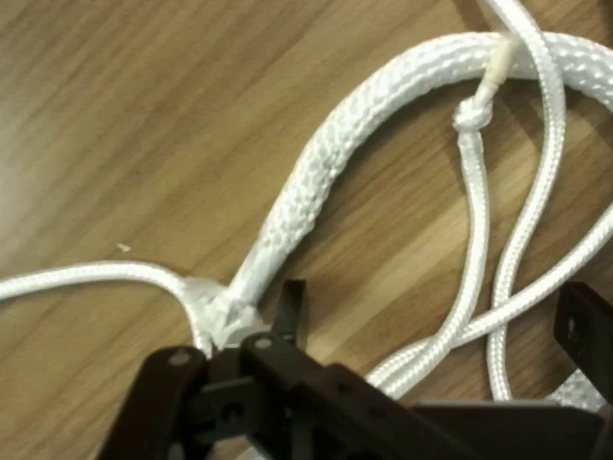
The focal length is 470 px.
Q: depth of the surface at (292, 356)
Give it in millimeters.
A: about 111mm
Q: What's the range from the camera to the surface at (545, 97) (millimeters)?
A: about 140mm
Q: how far away is the surface at (133, 437) from the camera in this shot
Give it in millimeters.
A: about 87mm
Q: Depth-wise, how much farther is the surface at (100, 439) than the surface at (244, 425) (millimeters)?
A: about 59mm
Q: what depth is the surface at (96, 76) at
Give it in millimeters.
A: about 154mm
Q: Say the depth of the surface at (552, 40). Give it in millimeters.
A: about 139mm
